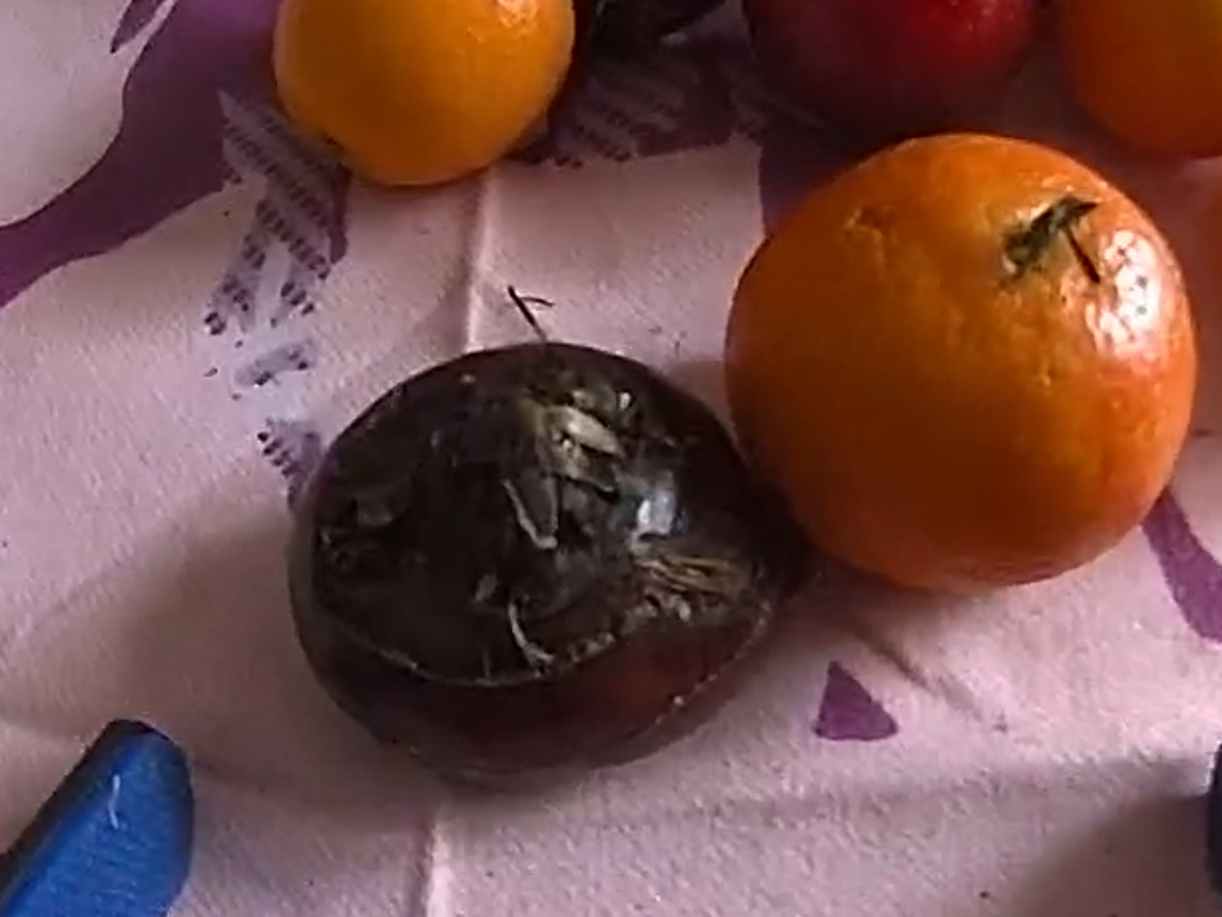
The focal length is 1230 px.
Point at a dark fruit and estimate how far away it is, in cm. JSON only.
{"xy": [539, 557], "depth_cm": 9.9}
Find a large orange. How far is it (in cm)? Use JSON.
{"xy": [961, 349], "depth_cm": 10.2}
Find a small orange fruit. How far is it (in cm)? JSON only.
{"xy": [429, 24], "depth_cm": 13.6}
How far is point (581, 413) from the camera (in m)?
0.105
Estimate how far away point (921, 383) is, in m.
0.103
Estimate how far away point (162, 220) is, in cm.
15.3
